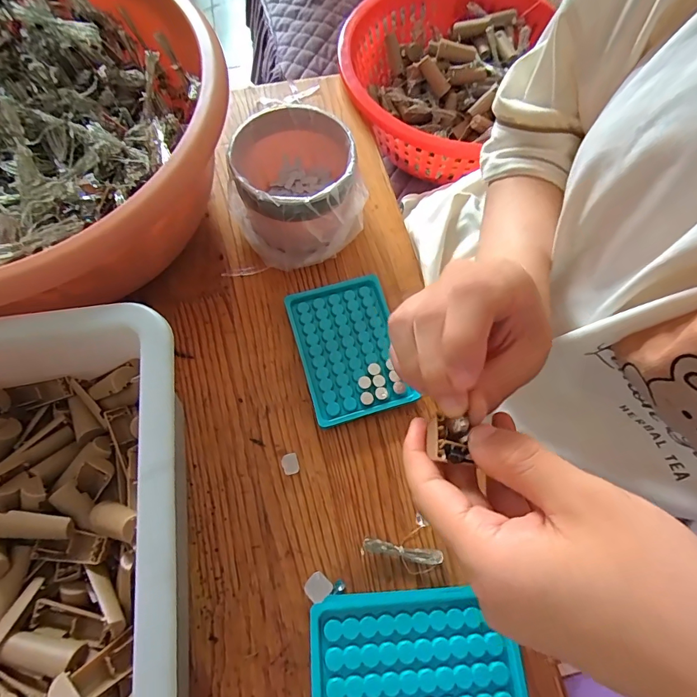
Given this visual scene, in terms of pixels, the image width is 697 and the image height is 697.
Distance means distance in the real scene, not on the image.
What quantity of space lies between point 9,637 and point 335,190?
0.374 meters

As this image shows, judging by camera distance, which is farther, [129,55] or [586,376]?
[129,55]

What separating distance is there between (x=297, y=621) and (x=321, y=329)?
0.785 feet

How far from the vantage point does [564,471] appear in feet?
0.455

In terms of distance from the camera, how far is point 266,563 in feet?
1.055

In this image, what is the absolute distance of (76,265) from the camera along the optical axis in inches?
10.22

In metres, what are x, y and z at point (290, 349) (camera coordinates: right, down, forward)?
(-0.055, 0.001, 0.386)

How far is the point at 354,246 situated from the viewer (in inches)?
16.73

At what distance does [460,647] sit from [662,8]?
0.373 m

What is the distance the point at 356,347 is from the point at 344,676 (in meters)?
0.243

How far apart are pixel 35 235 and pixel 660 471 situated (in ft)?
1.397

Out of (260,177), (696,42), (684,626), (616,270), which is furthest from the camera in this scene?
(260,177)

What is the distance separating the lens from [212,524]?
1.086 feet

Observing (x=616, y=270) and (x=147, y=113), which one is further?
(x=147, y=113)

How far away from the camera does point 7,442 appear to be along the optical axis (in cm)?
28.3

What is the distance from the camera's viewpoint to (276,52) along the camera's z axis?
27.83 inches

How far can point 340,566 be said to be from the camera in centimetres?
32.2

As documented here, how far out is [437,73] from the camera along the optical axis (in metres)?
0.541

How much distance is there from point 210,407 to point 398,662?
0.788 ft

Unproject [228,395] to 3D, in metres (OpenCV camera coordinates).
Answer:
(-0.110, 0.043, 0.370)

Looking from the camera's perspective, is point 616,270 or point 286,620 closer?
point 616,270

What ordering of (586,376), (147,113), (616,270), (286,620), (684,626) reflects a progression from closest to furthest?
(684,626) → (616,270) → (586,376) → (286,620) → (147,113)

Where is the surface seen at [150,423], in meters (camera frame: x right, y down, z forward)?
(-0.119, 0.045, 0.243)
